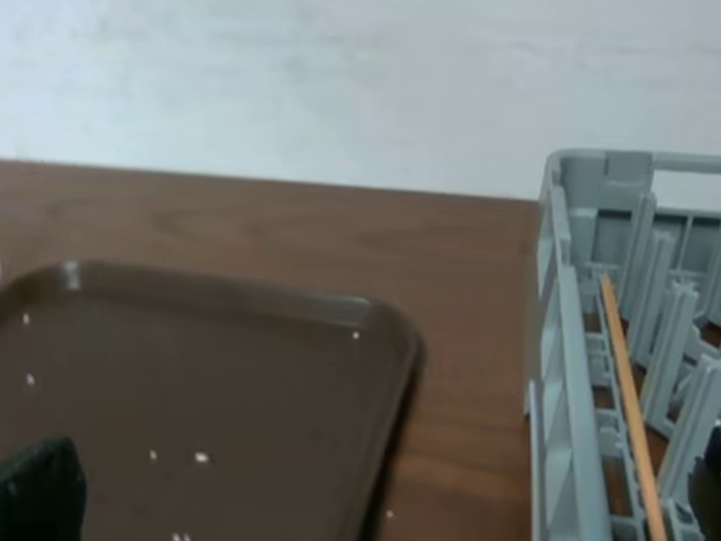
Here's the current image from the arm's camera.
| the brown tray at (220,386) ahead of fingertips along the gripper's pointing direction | 23.1 cm |
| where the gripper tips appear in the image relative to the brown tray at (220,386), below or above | below |
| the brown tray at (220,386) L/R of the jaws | left |
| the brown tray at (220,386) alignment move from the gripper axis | left by 9.5 cm, down by 15.1 cm |
